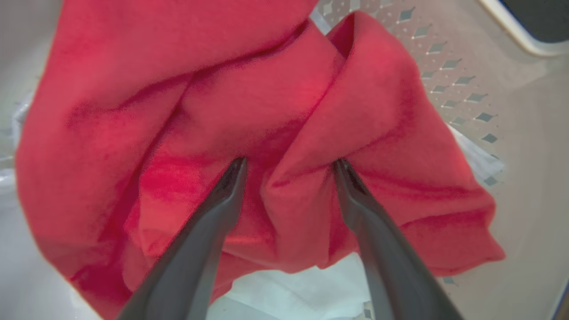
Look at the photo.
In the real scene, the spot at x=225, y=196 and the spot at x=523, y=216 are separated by 15.2 cm, point to point.
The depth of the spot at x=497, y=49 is 9.9 cm.
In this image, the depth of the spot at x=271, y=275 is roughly 14.9 cm.
